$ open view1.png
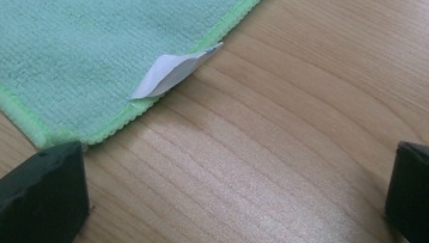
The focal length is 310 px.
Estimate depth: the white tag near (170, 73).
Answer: ~11.4 cm
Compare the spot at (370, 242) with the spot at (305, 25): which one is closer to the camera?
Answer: the spot at (370, 242)
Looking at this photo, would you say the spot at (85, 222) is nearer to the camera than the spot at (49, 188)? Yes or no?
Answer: no
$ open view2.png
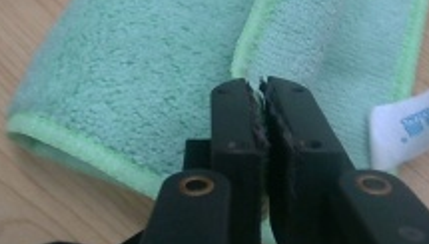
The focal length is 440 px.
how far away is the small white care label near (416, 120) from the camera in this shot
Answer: ~13.5 cm
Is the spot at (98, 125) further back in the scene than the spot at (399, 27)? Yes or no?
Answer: no
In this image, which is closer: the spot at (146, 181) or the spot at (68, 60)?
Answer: the spot at (146, 181)
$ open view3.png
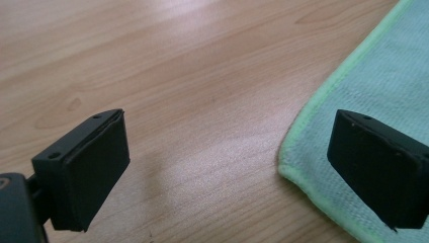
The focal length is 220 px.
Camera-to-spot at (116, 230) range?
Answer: ~10.3 cm
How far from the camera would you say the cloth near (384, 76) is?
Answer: ~13.5 cm
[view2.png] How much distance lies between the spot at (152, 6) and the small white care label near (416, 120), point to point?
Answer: ~9.8 cm
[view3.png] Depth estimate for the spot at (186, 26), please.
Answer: ~15.6 cm
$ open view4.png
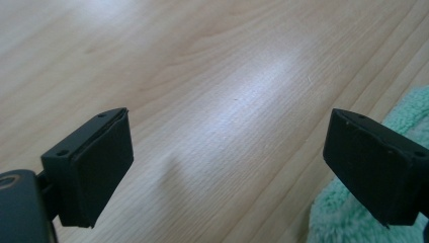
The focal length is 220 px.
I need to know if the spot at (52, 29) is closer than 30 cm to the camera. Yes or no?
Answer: yes
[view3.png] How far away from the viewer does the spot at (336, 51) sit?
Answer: ~14.4 cm
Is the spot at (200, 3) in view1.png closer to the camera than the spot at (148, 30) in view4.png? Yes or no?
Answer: yes
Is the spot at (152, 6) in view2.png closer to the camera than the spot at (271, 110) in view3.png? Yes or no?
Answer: no
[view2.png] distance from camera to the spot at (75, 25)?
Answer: ~14.7 cm
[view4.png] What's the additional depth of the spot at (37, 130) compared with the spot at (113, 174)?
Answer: ~6.1 cm
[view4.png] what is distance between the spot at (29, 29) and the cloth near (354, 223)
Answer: ~25.0 cm
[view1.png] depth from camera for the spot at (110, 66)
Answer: ~12.2 cm
